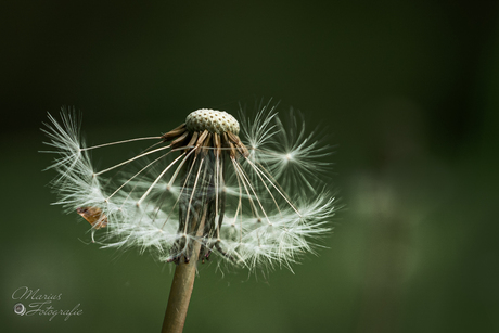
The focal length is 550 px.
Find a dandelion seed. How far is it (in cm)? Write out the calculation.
Position in the image: (203, 188)
Edge pixels: (55, 181), (333, 199)
Span in pixels = √((333 - 55)² + (199 - 181)²) = 279 px
Real span ≈ 4.0 cm
Distance = focal length × real span / span in pixels = 550 × 4.0 / 279 = 7.9 cm
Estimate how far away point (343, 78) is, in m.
0.11
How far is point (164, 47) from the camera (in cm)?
10.9
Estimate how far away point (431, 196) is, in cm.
11.2
